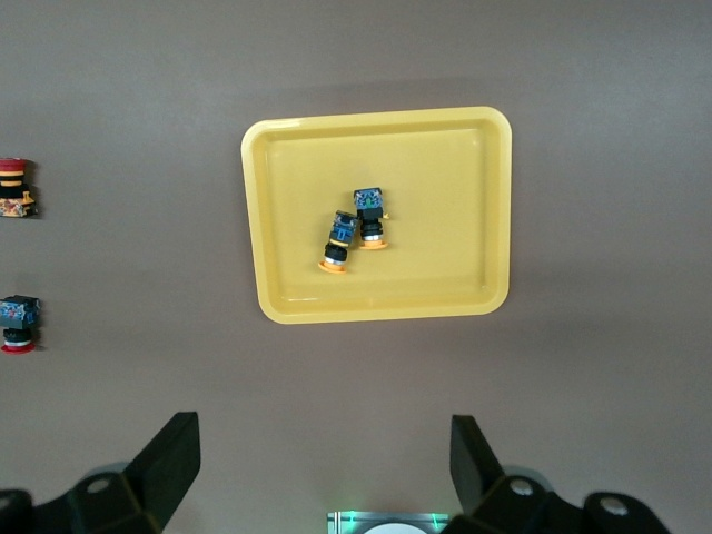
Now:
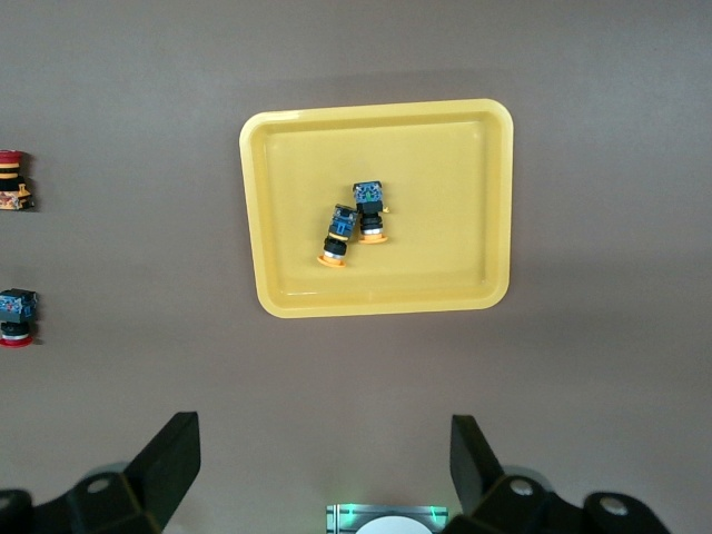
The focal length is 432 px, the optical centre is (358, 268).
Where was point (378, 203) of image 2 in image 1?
[379, 209]
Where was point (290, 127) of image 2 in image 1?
[292, 135]
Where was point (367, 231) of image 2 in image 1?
[368, 238]
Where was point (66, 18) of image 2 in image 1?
[71, 29]
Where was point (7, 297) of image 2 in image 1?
[10, 304]
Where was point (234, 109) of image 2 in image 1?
[236, 117]
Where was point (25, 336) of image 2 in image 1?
[27, 342]
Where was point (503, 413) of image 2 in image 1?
[504, 418]
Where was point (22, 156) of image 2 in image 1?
[27, 164]
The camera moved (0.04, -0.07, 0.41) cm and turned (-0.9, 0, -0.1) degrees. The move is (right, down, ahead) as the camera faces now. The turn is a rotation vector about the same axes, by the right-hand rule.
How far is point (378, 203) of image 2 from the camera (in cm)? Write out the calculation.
In image 1: (379, 209)
Lens distortion: small
Without the rotation = (379, 209) rotated by (0.9, 0, 0.1) degrees = (379, 202)
Disparity in x = 379 - 378 = 1 px, too small to triangulate
Estimated depth ≈ 54.1 cm
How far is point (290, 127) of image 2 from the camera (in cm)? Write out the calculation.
In image 1: (292, 135)
Lens distortion: small
Without the rotation = (292, 135) rotated by (0.9, 0, 0.1) degrees = (292, 127)
Disparity in x = 292 - 290 = 2 px, too small to triangulate
Estimated depth ≈ 53.8 cm
